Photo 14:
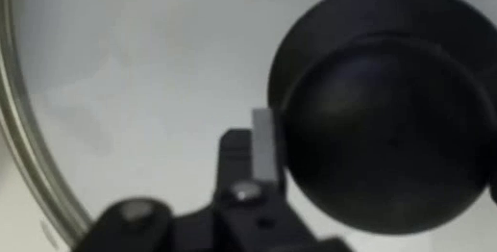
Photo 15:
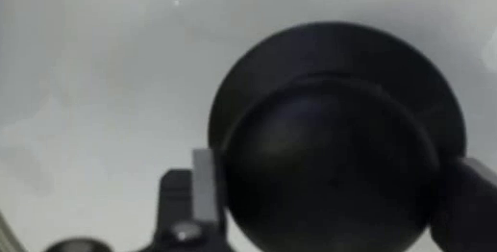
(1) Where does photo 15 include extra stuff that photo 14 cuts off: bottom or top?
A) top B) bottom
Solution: A
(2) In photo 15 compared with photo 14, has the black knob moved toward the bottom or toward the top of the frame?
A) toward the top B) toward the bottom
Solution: B
